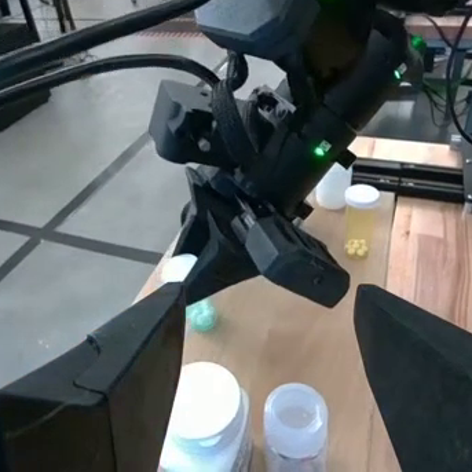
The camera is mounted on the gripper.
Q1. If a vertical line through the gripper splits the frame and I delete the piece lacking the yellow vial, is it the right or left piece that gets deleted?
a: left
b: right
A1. a: left

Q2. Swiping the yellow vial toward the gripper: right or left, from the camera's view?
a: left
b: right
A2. a: left

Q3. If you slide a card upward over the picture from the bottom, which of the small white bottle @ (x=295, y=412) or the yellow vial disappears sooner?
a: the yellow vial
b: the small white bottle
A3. b: the small white bottle

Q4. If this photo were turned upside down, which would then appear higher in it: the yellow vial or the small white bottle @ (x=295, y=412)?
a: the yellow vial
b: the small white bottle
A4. b: the small white bottle

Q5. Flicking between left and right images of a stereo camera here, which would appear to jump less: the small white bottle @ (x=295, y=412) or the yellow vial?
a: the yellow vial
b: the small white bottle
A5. a: the yellow vial

